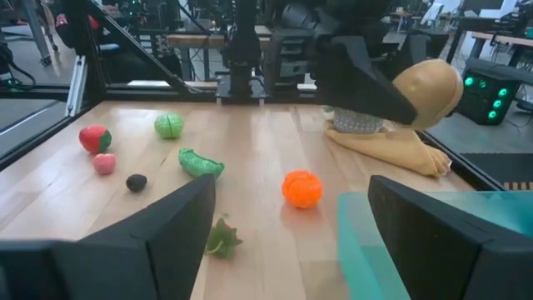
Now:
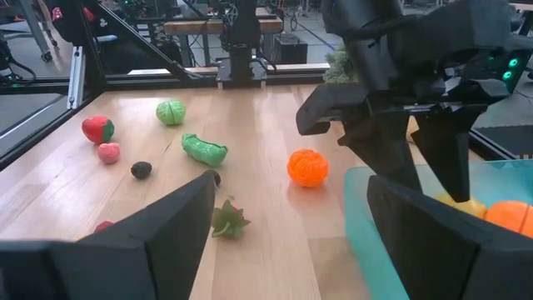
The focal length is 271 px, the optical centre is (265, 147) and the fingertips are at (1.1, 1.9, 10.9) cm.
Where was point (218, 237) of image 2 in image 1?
[210, 256]
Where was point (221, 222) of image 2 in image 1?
[214, 241]
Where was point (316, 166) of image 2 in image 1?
[310, 187]
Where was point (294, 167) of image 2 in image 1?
[289, 188]
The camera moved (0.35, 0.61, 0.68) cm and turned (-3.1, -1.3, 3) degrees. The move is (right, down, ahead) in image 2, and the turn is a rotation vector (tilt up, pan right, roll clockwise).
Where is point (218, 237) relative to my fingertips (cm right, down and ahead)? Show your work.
Match in image 1: (210, 256)
Lens distortion: small
Corrected for the turn = (210, 256) rotated by (3.1, 1.3, -3) degrees = (223, 241)
Shift in x = 223 - 218 = 5 px, too small to triangulate
Estimated depth ≈ 28.3 cm
Right of the camera = (x - centre x) · depth / focal length = (218 - 265) · 28.3 / 271 = -4.9 cm
Down from the camera = (y - centre y) · depth / focal length = (237 - 147) · 28.3 / 271 = 9.4 cm
From the fingertips = (right, down, depth) - fingertips = (-4.9, 9.4, 28.3) - (1.1, 1.9, 10.9) = (-6.0, 7.5, 17.4) cm
Between the fingers? no
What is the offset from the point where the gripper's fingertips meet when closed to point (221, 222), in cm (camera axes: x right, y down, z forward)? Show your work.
Match in image 1: (214, 241)
Lens distortion: small
Corrected for the turn = (214, 241) rotated by (3.1, 1.3, -3) degrees = (226, 227)
Shift in x = 226 - 221 = 5 px, too small to triangulate
Estimated depth ≈ 27.1 cm
Right of the camera = (x - centre x) · depth / focal length = (221 - 265) · 27.1 / 271 = -4.4 cm
Down from the camera = (y - centre y) · depth / focal length = (222 - 147) · 27.1 / 271 = 7.5 cm
From the fingertips = (right, down, depth) - fingertips = (-4.4, 7.5, 27.1) - (1.1, 1.9, 10.9) = (-5.5, 5.6, 16.2) cm
Between the fingers? no
